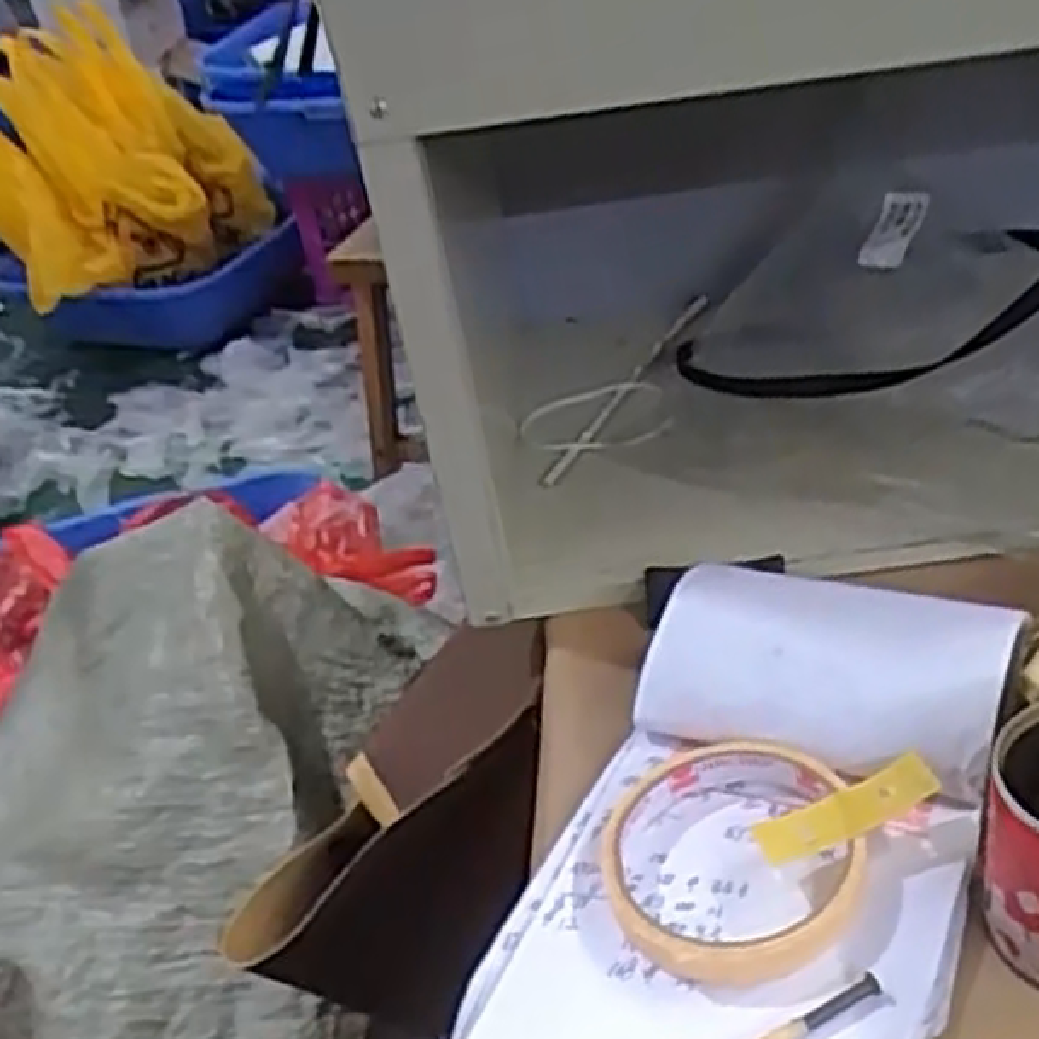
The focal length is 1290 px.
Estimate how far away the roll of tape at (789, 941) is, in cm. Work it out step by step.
Opposite edges: (598, 860), (869, 860)
Physical size ≈ 8.9 cm
Size in pixels = 869 − 598 = 271 px
Distance from the camera = focal length × physical size / size in pixels = 1290 × 8.9 / 271 = 42.4 cm
